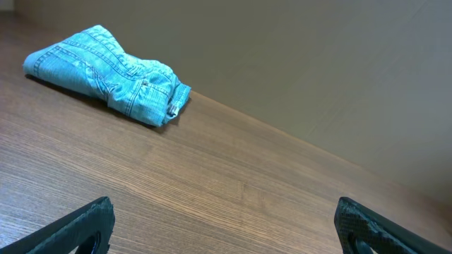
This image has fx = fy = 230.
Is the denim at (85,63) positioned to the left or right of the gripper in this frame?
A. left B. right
A
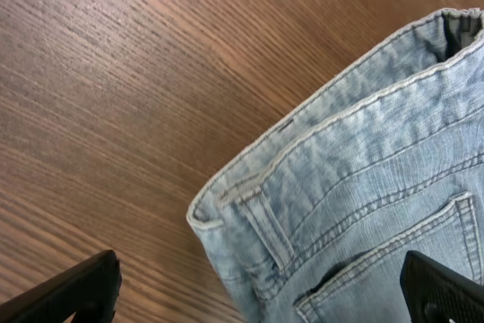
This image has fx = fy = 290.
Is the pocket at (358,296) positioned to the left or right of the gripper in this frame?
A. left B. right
B
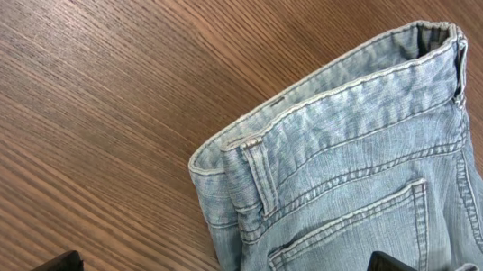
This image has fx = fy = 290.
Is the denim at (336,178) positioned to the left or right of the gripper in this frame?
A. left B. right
B
